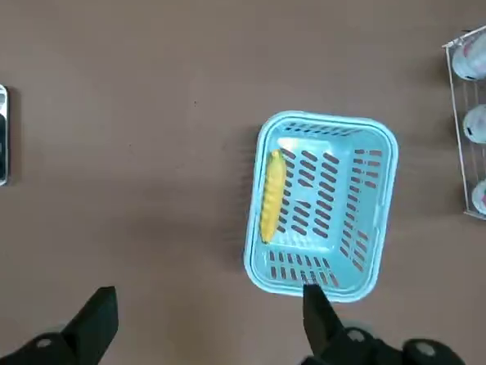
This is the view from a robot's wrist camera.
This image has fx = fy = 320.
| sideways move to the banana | 86 millimeters to the right |
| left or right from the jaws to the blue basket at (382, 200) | right |
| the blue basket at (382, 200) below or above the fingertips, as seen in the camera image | above |
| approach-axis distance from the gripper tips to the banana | 420 millimeters |
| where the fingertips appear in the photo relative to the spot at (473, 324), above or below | above |
